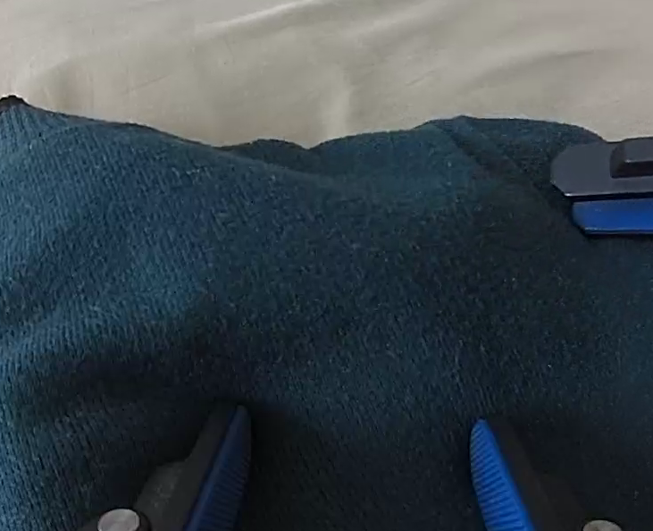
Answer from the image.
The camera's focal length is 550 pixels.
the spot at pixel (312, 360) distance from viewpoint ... 13.0cm
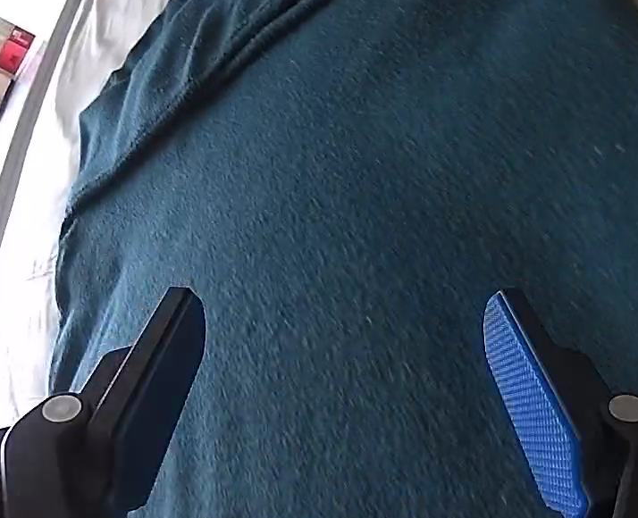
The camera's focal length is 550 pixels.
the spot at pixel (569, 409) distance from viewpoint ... 7.9cm
